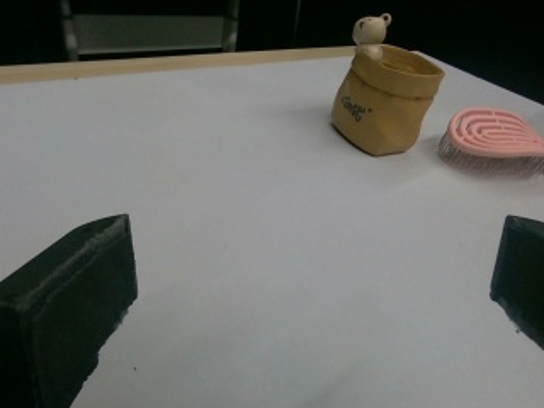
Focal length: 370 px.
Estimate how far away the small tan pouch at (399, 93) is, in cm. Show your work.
True size ~ 7.4 cm
Edges: (349, 72), (429, 106)
Apparent size = sqrt((429 - 349)**2 + (106 - 72)**2) = 87 px
Depth = focal length * true size / apparent size = 370 * 7.4 / 87 = 31.5 cm
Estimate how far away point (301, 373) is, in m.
0.166
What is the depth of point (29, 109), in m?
0.293
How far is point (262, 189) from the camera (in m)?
0.268
